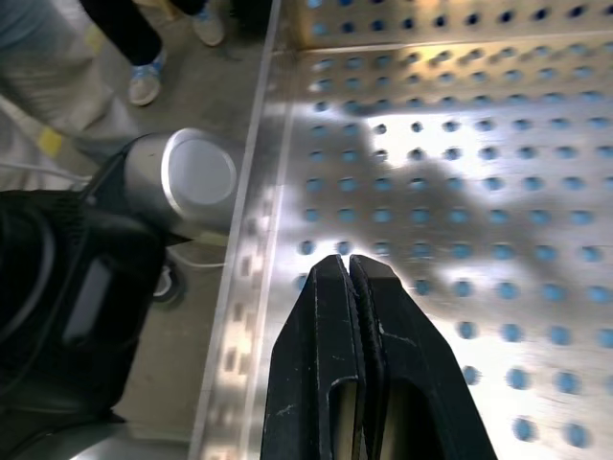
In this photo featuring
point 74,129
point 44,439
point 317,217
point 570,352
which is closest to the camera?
point 570,352

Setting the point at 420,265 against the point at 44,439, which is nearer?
the point at 420,265

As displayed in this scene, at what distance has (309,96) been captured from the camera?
201 millimetres

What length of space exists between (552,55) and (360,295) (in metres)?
0.18

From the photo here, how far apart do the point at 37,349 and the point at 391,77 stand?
0.795 ft

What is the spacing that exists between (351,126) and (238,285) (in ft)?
0.33

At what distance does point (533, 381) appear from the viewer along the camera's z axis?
13.2 cm

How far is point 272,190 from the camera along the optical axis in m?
0.18

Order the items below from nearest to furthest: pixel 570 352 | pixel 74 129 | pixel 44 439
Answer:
pixel 570 352
pixel 44 439
pixel 74 129

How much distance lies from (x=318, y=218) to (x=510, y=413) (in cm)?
10.3

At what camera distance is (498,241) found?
0.15 m

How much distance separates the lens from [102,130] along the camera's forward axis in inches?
40.52

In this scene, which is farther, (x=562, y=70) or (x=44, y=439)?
(x=44, y=439)

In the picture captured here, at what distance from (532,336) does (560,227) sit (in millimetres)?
47

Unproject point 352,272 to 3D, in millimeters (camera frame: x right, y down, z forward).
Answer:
(11, 9, 87)

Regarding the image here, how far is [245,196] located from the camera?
0.490ft

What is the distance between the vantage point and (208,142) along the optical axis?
1.060 ft

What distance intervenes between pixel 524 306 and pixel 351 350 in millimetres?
108

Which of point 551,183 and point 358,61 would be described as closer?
point 551,183

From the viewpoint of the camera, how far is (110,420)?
267mm

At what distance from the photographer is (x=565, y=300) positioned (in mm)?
140

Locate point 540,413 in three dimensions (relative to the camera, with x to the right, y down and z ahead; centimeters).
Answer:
(8.1, 6.1, 12.8)

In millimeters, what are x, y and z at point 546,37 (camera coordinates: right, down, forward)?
(123, -99, 190)
